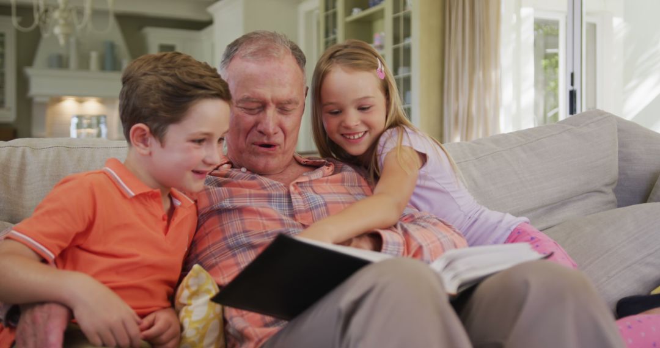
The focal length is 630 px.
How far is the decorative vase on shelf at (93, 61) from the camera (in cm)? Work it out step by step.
Edges: (93, 50), (94, 71)
Physical span ≈ 27.8 cm
Span in the image = √((94 − 93)² + (71 − 50)²) = 21 px
Distance from the camera = focal length × physical span ÷ span in the image = 630 × 27.8 ÷ 21 = 834.0 cm
